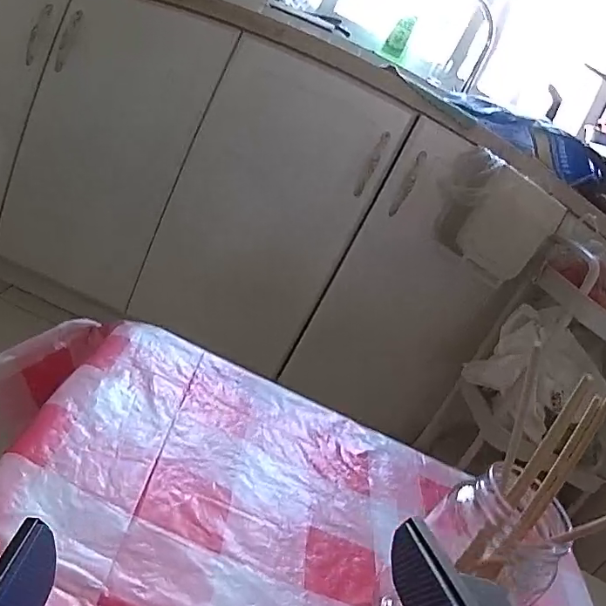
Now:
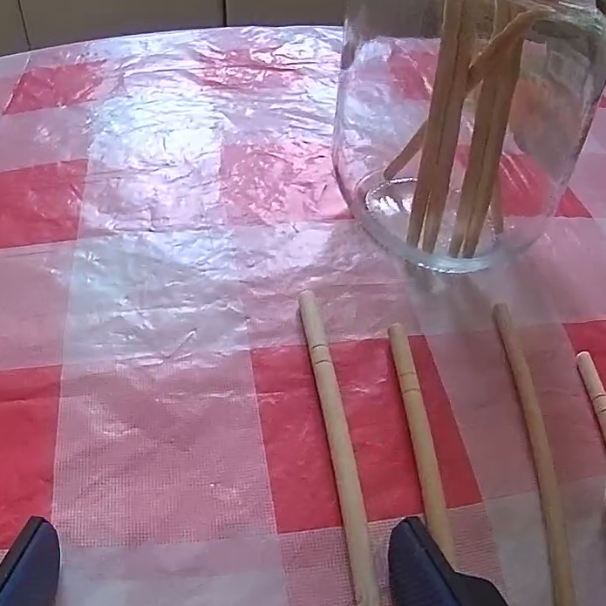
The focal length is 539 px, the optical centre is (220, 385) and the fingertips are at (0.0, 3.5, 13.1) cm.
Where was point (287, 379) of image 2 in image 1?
out of view
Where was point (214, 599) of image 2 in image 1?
out of view
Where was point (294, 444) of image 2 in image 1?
out of view
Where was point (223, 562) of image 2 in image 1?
out of view
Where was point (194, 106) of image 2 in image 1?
[300, 480]
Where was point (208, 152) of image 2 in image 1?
[302, 526]
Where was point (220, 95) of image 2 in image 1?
[316, 477]
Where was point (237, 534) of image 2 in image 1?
out of view
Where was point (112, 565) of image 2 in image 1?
out of view
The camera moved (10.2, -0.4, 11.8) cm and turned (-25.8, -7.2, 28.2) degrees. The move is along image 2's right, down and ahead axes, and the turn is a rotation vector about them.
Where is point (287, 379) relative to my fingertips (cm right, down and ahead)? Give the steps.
In image 1: out of view, so can't triangulate
Estimated depth ~ 15.2 cm
Right of the camera = (x - centre x) * depth / focal length = (287 - 220) * 15.2 / 539 = 1.9 cm
Down from the camera = (y - centre y) * depth / focal length = (379 - 385) * 15.2 / 539 = -0.2 cm
Offset = (right, down, depth) - fingertips = (1.9, -0.2, 15.2) - (0.0, 3.5, 13.1) = (1.9, -3.7, 2.1) cm
Between the fingers? no
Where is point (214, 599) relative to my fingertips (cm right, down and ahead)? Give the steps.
In image 1: out of view, so can't triangulate
Estimated depth ~ 11.7 cm
Right of the camera ~ -0.1 cm
Down from the camera ~ 4.9 cm
Offset = (right, down, depth) - fingertips = (-0.1, 4.9, 11.7) - (0.0, 3.5, 13.1) = (-0.1, 1.4, -1.4) cm
Between the fingers? maybe
